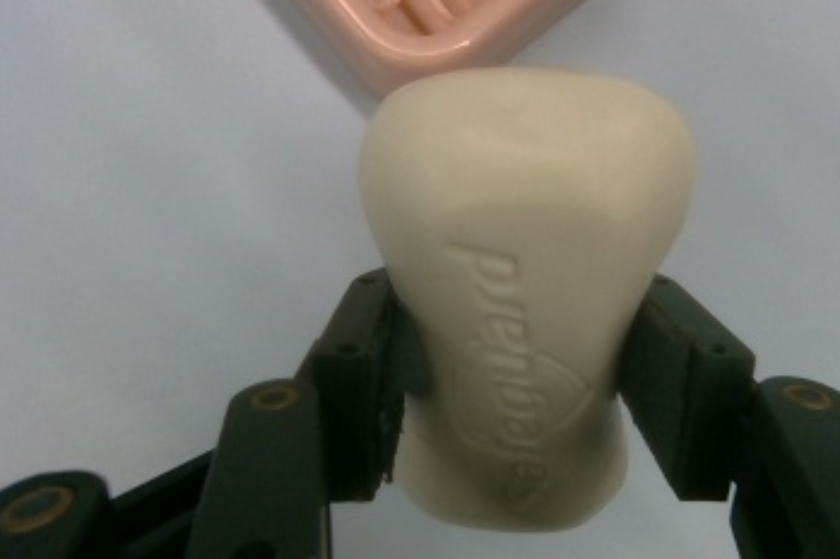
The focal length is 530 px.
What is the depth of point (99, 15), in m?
0.15
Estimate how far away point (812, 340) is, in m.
0.17
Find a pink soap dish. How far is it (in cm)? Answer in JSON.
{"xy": [441, 42], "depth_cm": 12.4}
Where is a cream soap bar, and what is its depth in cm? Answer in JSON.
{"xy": [528, 167], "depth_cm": 7.4}
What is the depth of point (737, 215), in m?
0.16
